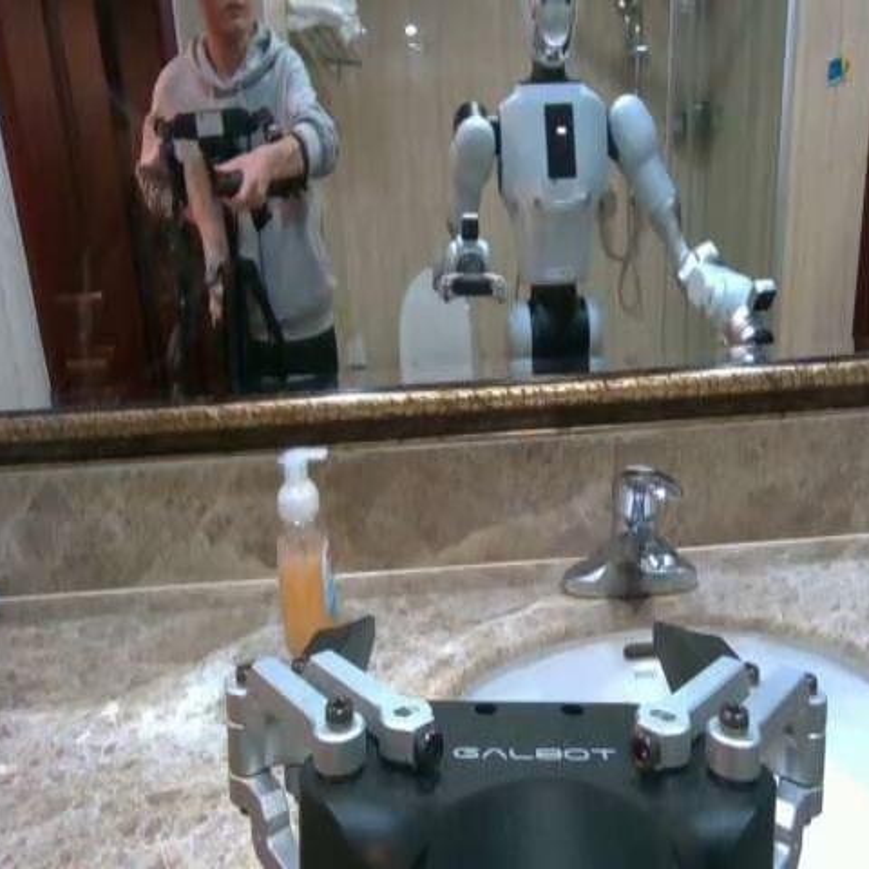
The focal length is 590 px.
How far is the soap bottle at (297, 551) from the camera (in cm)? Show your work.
Physical span ≈ 4.7 cm
Edges: (277, 553), (327, 549)
Apparent span = √((327 - 277)² + (553 - 549)²) = 50 px
Depth = focal length × physical span / apparent span = 590 × 4.7 / 50 = 55.5 cm
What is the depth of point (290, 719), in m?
0.138
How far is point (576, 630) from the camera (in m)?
0.632
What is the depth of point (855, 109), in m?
1.856
